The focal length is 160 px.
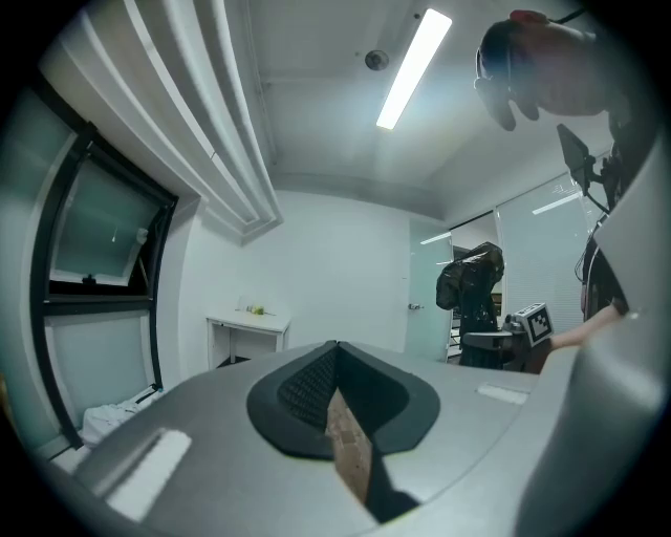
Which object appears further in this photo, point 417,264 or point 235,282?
point 417,264

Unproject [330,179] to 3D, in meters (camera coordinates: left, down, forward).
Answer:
(0.047, -1.541, 2.598)

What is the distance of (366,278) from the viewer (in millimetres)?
2264

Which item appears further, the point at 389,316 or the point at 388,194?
the point at 388,194

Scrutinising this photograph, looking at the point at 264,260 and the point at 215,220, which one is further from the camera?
the point at 264,260

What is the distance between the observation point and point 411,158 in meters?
2.221

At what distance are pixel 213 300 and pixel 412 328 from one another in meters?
2.761

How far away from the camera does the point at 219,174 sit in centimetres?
109.6

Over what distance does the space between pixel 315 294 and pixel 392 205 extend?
78.73 inches

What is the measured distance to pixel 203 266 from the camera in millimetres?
1297

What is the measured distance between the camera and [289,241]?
218.4 cm

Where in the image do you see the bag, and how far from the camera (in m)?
(471,280), 0.293 m

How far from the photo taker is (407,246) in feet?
7.980

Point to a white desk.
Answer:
(246, 321)

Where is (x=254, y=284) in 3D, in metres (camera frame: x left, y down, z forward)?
(1.092, 0.251, 2.041)

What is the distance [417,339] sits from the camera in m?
2.246

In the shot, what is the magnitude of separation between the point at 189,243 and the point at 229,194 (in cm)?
71.8

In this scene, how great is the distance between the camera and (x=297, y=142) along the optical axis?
2097 mm

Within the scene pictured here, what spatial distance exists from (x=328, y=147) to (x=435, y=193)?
7.372 ft
